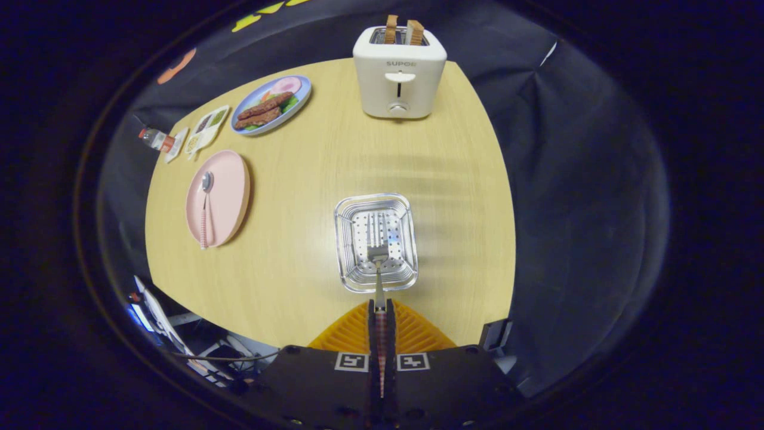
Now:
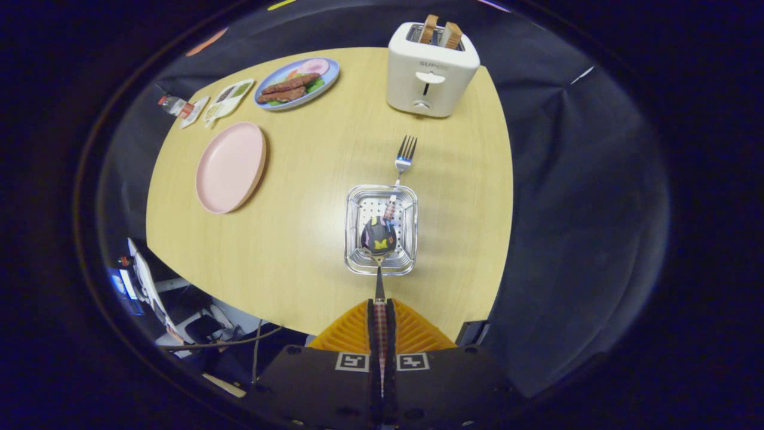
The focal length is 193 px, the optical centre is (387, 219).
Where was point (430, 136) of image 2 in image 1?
[412, 139]
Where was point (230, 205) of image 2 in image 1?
[222, 236]
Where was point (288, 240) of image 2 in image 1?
[286, 265]
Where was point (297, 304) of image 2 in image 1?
[307, 329]
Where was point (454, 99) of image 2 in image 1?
[430, 96]
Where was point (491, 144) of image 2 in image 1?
[476, 137]
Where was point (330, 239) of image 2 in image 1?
[326, 261]
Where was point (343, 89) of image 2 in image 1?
[318, 104]
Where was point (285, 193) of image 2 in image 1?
[275, 217]
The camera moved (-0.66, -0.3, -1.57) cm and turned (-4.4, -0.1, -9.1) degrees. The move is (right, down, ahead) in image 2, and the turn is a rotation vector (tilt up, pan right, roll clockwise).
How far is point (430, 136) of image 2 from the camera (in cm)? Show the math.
In image 1: (412, 139)
Lens distortion: too large to triangulate
Estimated depth: about 30.9 cm
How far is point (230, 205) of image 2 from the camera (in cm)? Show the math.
In image 1: (222, 236)
Lens distortion: too large to triangulate
Estimated depth: about 28.0 cm
